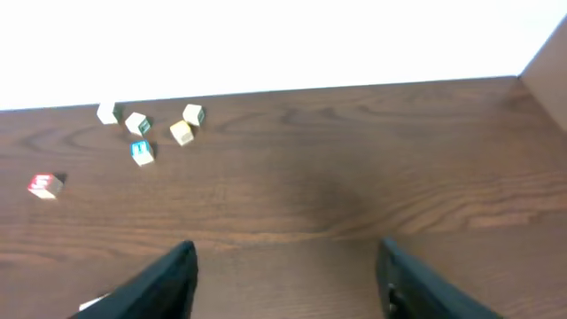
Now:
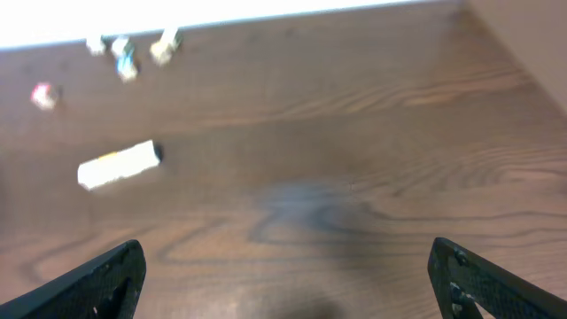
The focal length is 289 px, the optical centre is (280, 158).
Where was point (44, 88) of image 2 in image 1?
[44, 180]
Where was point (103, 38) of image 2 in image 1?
[116, 106]
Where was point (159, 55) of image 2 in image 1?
[178, 138]
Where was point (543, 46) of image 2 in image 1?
out of view
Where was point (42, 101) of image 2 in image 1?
[41, 193]
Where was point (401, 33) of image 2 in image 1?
[456, 121]
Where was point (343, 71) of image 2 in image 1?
[394, 170]
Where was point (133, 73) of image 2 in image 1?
[150, 160]
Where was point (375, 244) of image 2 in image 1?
out of view
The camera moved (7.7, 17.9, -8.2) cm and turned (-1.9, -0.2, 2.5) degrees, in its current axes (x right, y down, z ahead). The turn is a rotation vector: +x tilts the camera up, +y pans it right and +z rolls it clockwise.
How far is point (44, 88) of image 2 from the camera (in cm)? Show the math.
Match in image 1: (44, 180)
Lens distortion: small
Corrected for the turn = (44, 180) rotated by (1.9, 0.2, -2.5) degrees = (47, 181)
Shift in y = 181 - 88 = 93 px
Pixels from centre = 181 - 158 = 23 px
Depth = (focal length * move down - pixels from centre * move ahead) / shift = (289 * 17.9 - 23 * (-8.2)) / 93 = (5173.1 - (-188.6)) / 93 = 5361.7 / 93 = 57.7 cm
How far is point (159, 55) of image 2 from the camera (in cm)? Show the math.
Match in image 1: (178, 138)
Lens distortion: small
Corrected for the turn = (178, 138) rotated by (1.9, 0.2, -2.5) degrees = (178, 133)
Shift in y = 133 - 55 = 78 px
Pixels from centre = 133 - 158 = -25 px
Depth = (focal length * move down - pixels from centre * move ahead) / shift = (289 * 17.9 - (-25) * (-8.2)) / 78 = (5173.1 - 205) / 78 = 4968.1 / 78 = 63.7 cm
